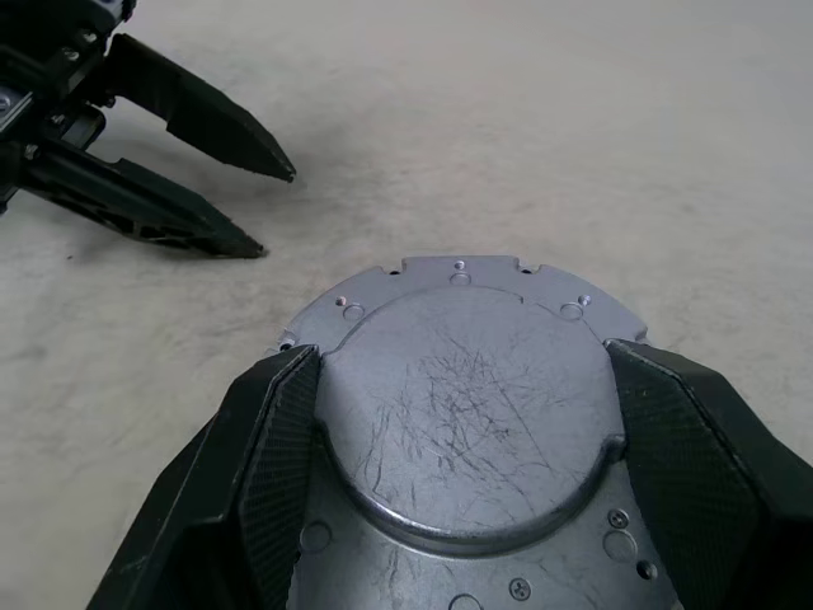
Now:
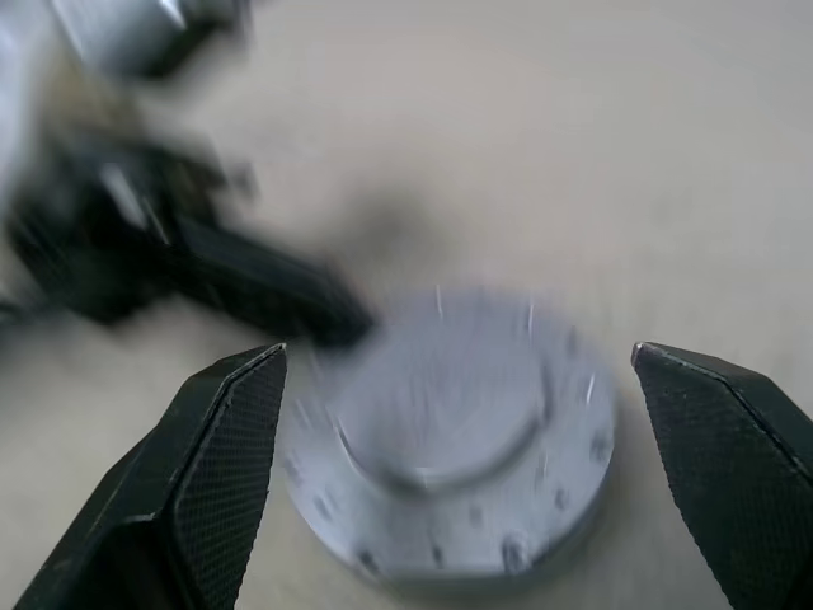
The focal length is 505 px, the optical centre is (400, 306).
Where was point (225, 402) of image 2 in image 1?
on the gripper
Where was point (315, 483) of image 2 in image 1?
moved
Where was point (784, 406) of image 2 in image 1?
on the gripper
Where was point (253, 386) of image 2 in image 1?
on the gripper
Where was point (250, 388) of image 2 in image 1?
on the gripper
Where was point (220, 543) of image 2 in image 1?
on the gripper
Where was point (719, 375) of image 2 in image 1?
on the gripper
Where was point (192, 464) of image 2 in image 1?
on the gripper
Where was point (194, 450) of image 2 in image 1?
on the gripper
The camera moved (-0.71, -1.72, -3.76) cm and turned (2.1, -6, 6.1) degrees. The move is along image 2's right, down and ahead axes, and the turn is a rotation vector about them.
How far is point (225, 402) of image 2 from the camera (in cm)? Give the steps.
Same point in image 1: it moves with the camera, so can't triangulate
Depth by eye ≈ 7.1 cm
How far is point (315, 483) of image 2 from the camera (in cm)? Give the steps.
Same point in image 1: it moved, so can't triangulate
Depth by eye ≈ 12.9 cm
